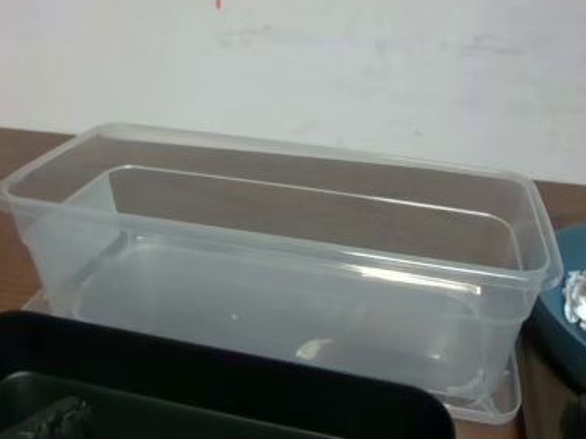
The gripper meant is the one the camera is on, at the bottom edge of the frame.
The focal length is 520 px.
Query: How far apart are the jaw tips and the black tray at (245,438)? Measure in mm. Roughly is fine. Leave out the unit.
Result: 207
